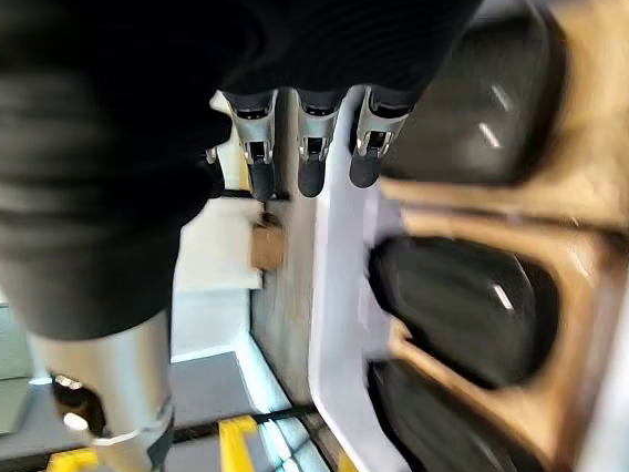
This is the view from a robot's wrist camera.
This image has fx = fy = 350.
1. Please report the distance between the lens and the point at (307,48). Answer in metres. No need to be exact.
0.08
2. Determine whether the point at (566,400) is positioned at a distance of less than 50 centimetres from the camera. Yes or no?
yes
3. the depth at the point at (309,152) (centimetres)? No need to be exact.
16
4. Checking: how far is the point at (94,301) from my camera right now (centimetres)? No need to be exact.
7
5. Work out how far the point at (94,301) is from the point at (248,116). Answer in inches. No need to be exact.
3
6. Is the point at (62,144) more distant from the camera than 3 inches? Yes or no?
no
